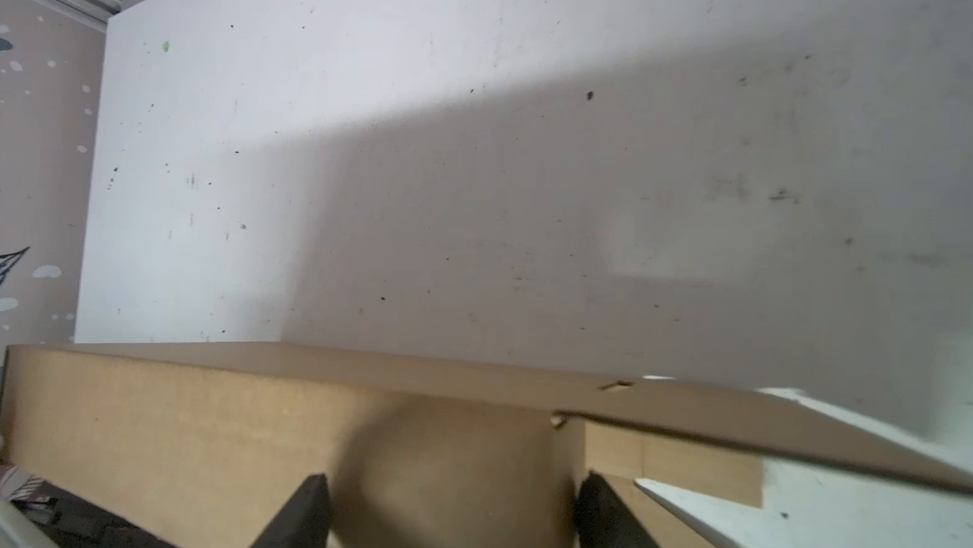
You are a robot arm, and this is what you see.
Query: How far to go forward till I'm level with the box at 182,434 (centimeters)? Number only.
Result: 3.0
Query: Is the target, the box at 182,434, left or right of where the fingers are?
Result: left
